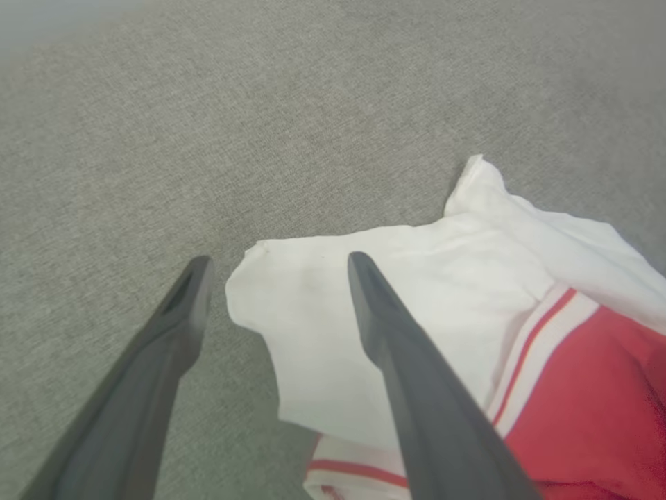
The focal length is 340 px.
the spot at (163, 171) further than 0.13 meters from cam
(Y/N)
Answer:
Y
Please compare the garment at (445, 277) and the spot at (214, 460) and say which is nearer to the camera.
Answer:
The spot at (214, 460)
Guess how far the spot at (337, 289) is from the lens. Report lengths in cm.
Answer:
15.6 centimeters
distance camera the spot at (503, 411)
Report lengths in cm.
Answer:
14.4 centimeters
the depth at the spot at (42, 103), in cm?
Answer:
16.7 centimeters
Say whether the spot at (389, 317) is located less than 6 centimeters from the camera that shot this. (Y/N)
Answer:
N
